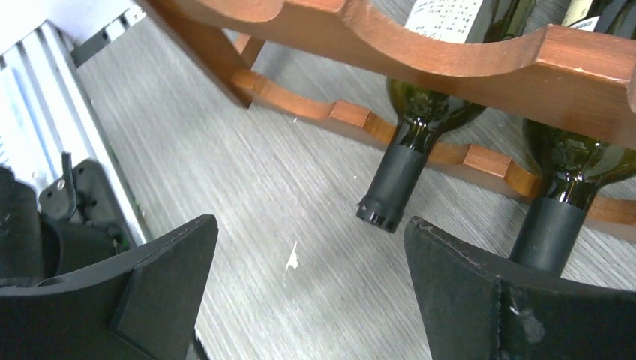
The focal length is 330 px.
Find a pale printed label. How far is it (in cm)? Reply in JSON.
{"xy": [440, 20], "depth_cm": 19.4}
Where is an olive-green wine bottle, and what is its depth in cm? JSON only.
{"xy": [583, 163], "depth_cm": 18.2}
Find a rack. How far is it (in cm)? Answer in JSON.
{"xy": [553, 75], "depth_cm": 10.6}
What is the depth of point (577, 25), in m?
0.188
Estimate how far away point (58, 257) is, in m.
0.229
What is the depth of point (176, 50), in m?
0.339
